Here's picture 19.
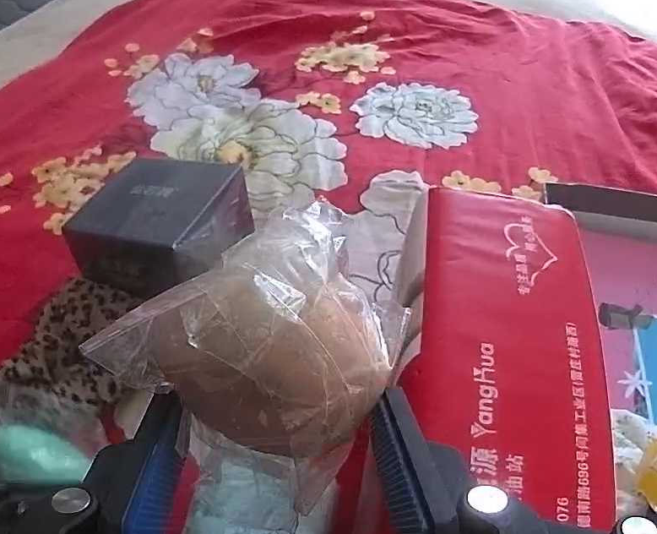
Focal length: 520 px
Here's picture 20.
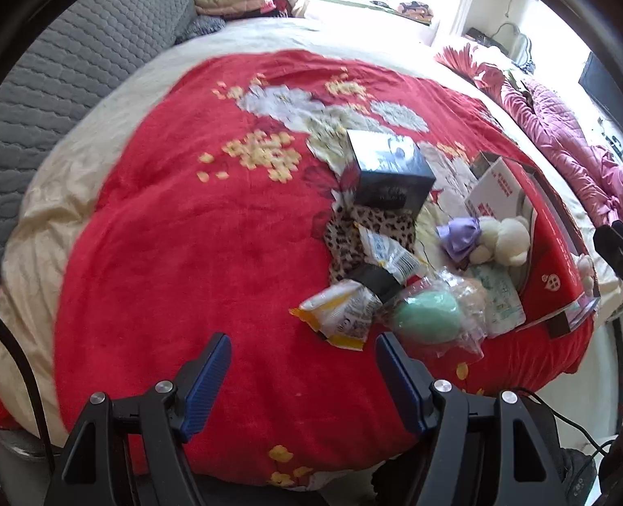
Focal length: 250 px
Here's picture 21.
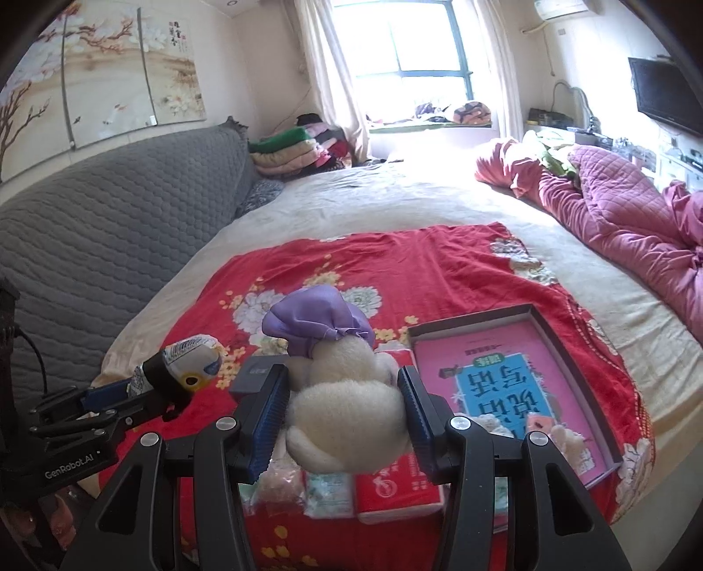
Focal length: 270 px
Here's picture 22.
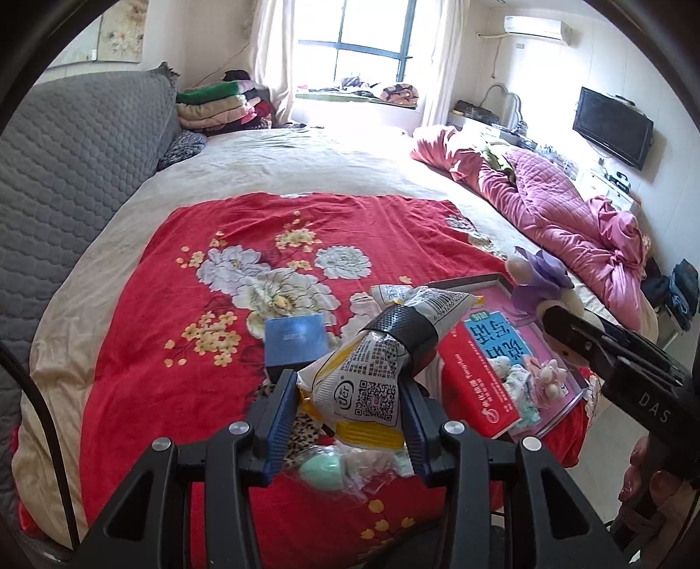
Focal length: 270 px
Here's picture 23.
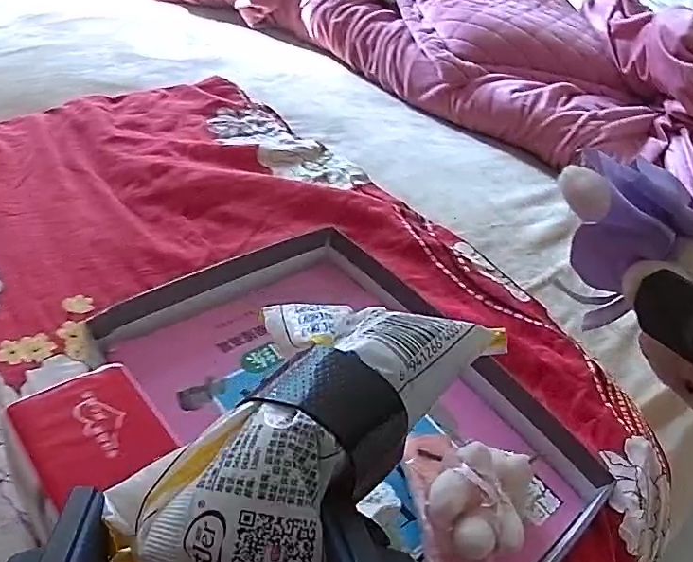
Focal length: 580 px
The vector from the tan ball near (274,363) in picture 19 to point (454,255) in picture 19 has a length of 10.4 centimetres.
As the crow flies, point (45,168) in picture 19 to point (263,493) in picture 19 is 32.3 centimetres.
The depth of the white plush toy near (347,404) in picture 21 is 9.4 centimetres.
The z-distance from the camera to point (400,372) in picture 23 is 12.4 centimetres.
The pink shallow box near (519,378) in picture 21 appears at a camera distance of 30.8 centimetres.
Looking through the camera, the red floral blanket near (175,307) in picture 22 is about 37.7 centimetres away.
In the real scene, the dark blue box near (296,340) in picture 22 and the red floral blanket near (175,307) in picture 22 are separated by 24.0 centimetres, point to point.
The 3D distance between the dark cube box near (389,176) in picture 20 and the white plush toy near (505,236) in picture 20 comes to 12.5 centimetres.
